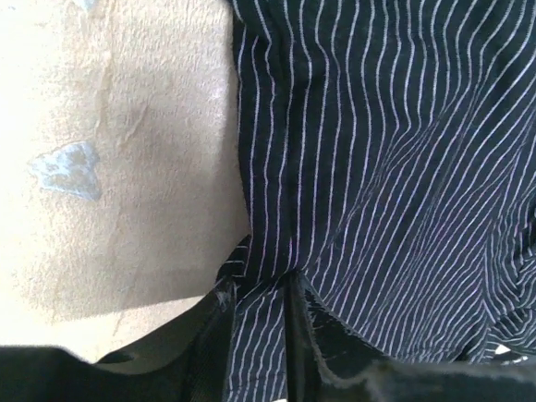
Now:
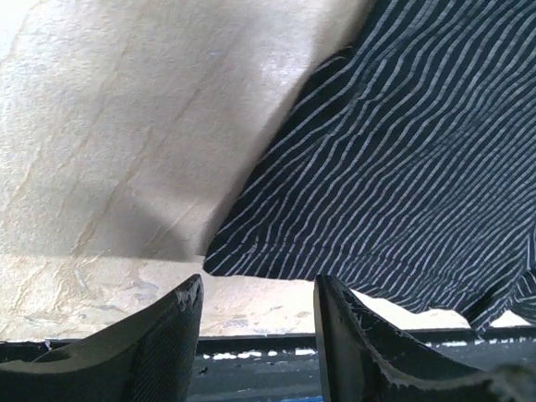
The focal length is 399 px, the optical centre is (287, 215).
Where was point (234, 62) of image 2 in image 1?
[142, 286]
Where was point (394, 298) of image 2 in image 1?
hidden
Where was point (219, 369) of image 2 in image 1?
out of view
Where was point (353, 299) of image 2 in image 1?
on the gripper
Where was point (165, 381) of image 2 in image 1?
on the gripper
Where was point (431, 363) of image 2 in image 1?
on the gripper
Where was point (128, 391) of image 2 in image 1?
on the gripper
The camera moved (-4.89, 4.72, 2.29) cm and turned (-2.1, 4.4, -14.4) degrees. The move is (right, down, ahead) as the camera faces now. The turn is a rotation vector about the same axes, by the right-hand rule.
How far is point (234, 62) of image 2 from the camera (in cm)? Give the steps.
Same point in image 1: (142, 286)
Lens distortion: small
Without the rotation = (142, 286) rotated by (2.1, -4.4, 14.4) degrees = (95, 230)
Parallax in y = 230 - 62 = 168 px
Pixels from centre = 230 - 215 = 15 px
Depth = (focal length × move down - pixels from centre × move ahead) / parallax = (399 × 4.72 - 15 × 2.29) / 168 = (1883.28 - 34.35) / 168 = 1848.93 / 168 = 11.0 cm
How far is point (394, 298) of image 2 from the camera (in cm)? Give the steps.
Same point in image 1: hidden, so can't triangulate
Depth ≈ 21.8 cm
